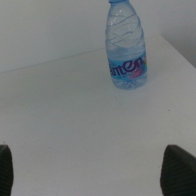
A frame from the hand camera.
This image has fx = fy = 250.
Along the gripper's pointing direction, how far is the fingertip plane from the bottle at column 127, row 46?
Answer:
About 30.0 centimeters.
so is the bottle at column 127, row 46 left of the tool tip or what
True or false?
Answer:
false
